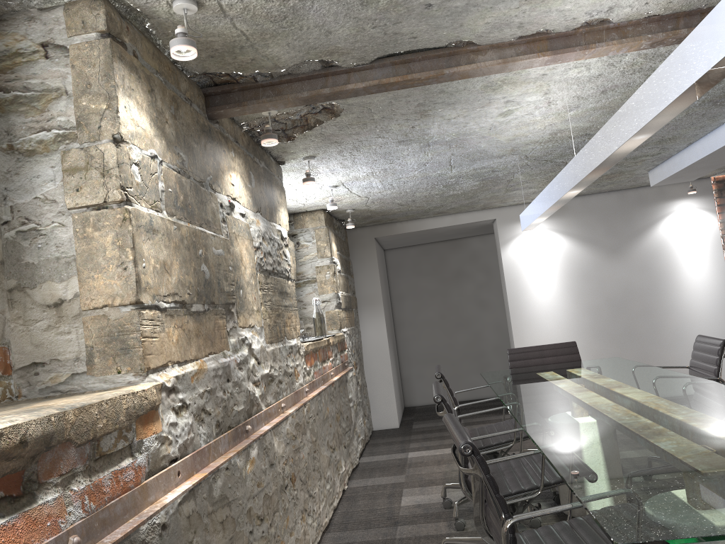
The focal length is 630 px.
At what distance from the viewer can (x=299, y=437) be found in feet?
10.7

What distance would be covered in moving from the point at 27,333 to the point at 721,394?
7.92 feet

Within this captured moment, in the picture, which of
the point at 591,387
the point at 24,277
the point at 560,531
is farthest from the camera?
the point at 591,387

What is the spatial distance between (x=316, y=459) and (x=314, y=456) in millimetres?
32

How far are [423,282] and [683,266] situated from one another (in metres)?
2.97

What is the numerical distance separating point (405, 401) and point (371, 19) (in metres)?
6.35

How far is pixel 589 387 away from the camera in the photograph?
9.86 ft

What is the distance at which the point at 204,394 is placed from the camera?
6.65 feet

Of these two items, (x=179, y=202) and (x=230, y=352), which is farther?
(x=230, y=352)

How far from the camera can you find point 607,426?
2114 millimetres

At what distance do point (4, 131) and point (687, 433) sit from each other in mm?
2154

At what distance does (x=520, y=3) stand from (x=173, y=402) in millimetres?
1691

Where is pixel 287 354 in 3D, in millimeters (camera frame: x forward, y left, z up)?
(3254, 391, -427)

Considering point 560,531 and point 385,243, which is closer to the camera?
point 560,531

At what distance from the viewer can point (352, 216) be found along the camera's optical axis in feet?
19.7

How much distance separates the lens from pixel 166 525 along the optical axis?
1.65 m

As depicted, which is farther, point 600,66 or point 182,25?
point 600,66

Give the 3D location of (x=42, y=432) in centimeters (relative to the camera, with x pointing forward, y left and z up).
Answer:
(116, 59, -30)

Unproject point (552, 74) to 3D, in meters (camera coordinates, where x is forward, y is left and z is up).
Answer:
(2.81, -0.85, 0.89)

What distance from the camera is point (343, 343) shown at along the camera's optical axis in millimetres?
5256

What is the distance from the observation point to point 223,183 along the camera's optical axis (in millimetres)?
2569

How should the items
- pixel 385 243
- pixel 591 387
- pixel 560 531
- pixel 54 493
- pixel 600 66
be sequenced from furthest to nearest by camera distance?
pixel 385 243
pixel 591 387
pixel 600 66
pixel 560 531
pixel 54 493

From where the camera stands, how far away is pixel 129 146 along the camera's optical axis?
176 centimetres
